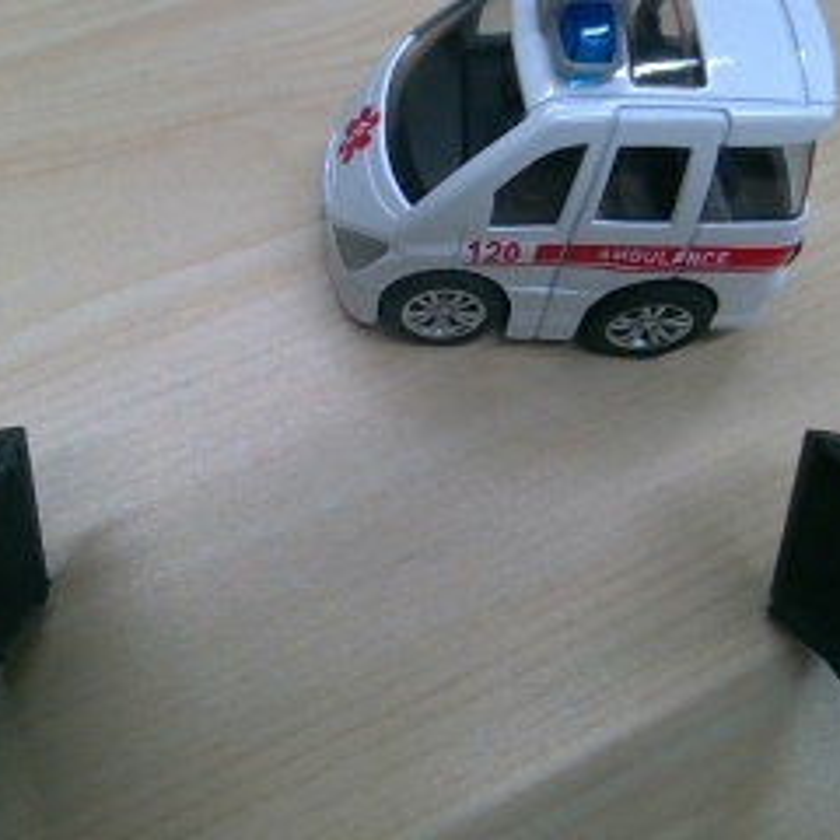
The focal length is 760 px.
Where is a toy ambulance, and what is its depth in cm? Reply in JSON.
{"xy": [579, 166], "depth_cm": 8.5}
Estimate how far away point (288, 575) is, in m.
0.10
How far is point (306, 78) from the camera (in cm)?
13.8
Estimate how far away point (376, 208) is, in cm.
9.7
